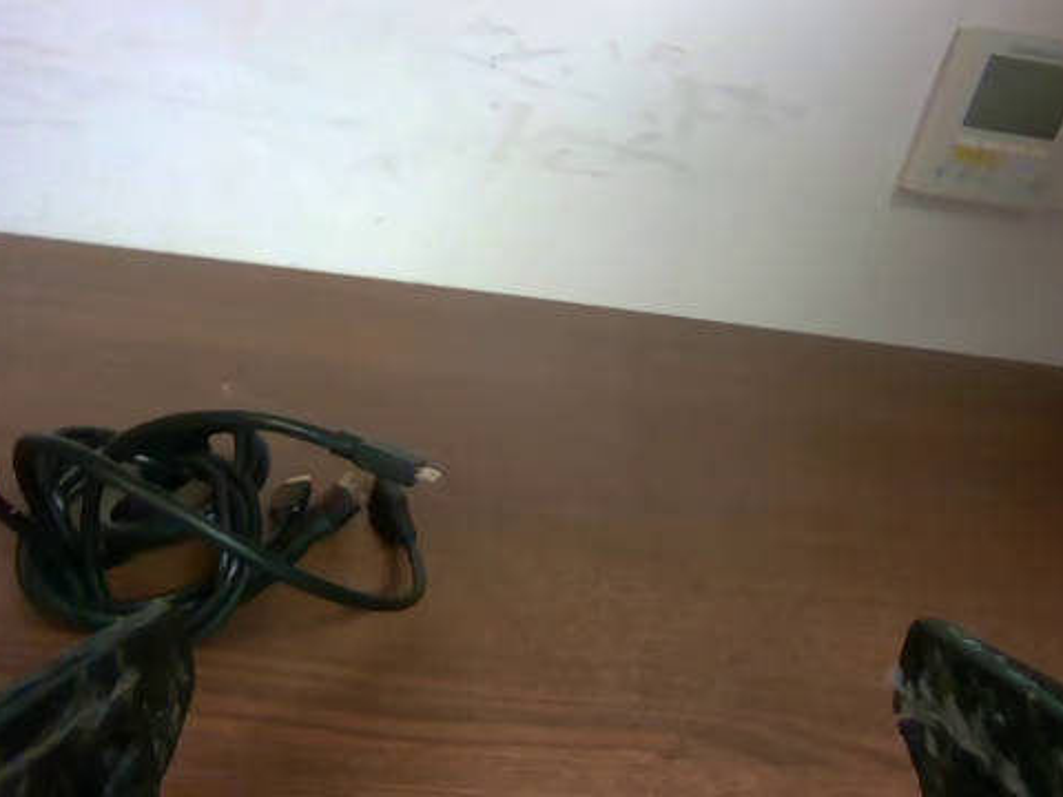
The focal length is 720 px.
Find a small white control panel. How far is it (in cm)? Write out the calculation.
Location: (1019, 111)
Endpoints: (1033, 203), (1061, 42)
Apparent size = √((1061 - 1033)² + (203 - 42)²) = 163 px
Actual size ≈ 12.2 cm
Depth = focal length · actual size / apparent size = 720 · 12.2 / 163 = 53.9 cm
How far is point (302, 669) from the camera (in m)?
0.282
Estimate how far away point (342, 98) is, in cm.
54.2
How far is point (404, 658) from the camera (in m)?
0.294
